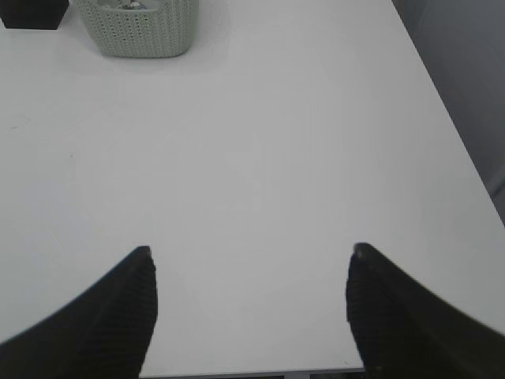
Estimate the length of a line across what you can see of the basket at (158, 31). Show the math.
Actual span ≈ 13.1 cm
Opposite edges: (87, 28), (194, 28)
Span in the image = 194 - 87 = 107 px
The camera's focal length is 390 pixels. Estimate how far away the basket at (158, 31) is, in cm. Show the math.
Distance = focal length × actual span / span in the image = 390 × 13.1 / 107 = 47.7 cm
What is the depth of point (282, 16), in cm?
59.8
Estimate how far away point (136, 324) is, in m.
0.100
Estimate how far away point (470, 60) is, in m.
0.688
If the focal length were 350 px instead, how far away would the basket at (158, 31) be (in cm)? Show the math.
Distance = focal length × actual span / span in the image = 350 × 13.1 / 107 = 42.9 cm
